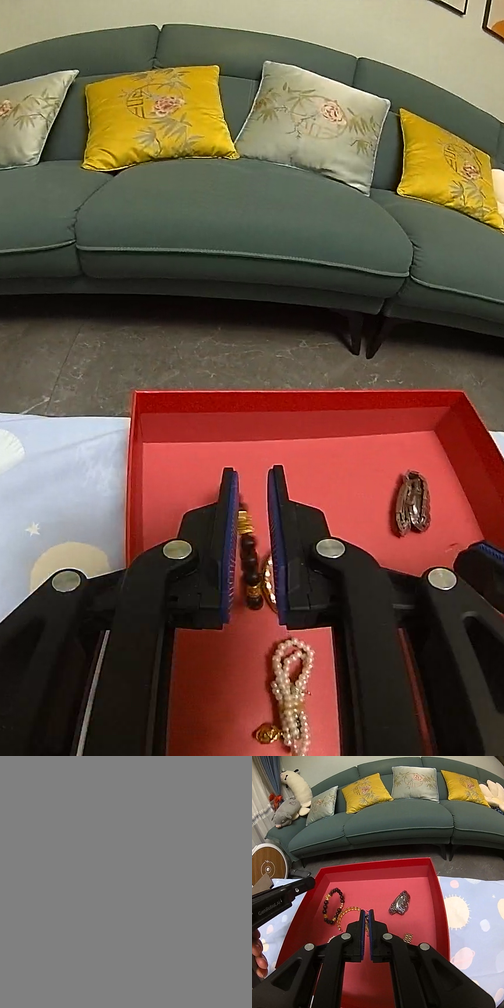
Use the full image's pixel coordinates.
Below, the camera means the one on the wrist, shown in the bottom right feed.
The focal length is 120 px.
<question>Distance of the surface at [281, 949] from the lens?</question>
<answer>Roughly 12.4 centimetres.</answer>
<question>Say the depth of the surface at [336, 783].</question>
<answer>97.3 centimetres from the camera.</answer>
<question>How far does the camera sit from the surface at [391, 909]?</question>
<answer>The depth is 19.5 centimetres.</answer>
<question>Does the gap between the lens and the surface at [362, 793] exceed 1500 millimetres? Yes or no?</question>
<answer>no</answer>
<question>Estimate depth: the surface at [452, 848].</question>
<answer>Approximately 71.8 centimetres.</answer>
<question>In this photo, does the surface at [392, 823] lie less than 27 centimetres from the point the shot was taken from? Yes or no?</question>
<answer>no</answer>
